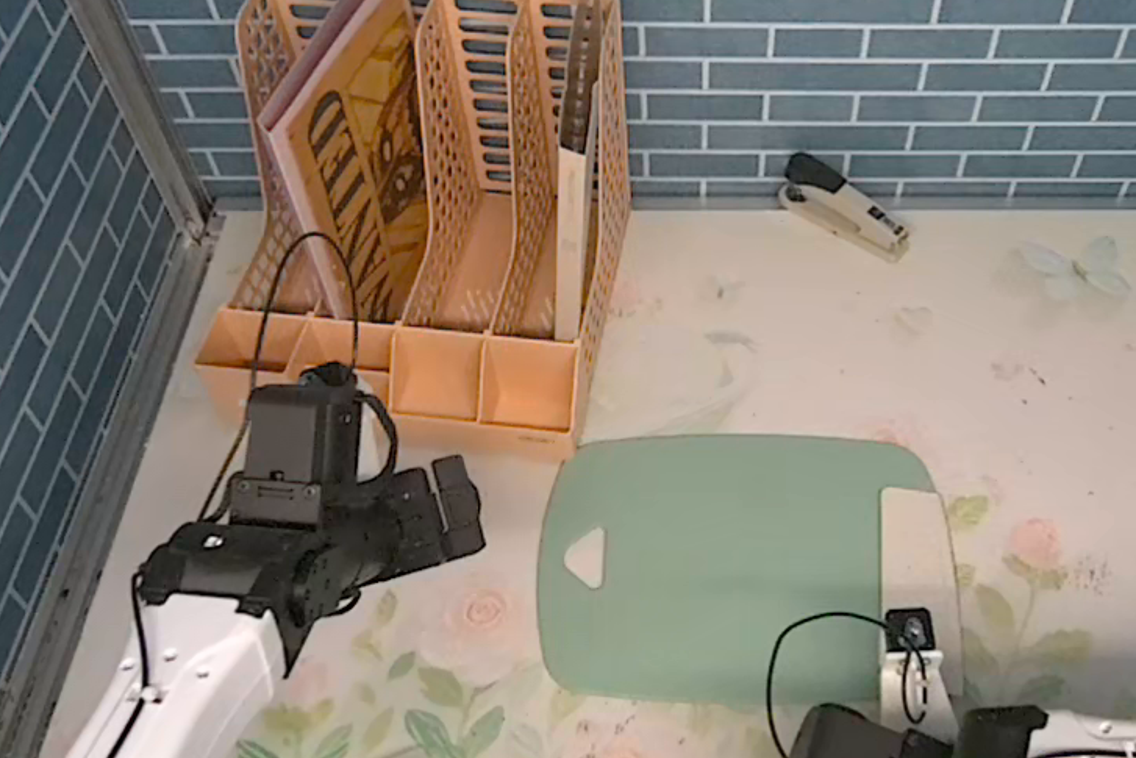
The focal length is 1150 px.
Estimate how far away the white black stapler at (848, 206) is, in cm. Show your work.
True size ≈ 14.8 cm
Edges: (785, 175), (911, 238)
Size in the image = √((911 − 785)² + (238 − 175)²) = 141 px
Distance = focal length × true size ÷ size in the image = 1150 × 14.8 ÷ 141 = 120.7 cm
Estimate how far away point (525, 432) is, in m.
1.01
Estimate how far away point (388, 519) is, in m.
0.73
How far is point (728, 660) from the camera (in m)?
0.92
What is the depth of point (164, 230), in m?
1.24
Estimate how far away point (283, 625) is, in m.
0.57
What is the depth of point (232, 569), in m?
0.57
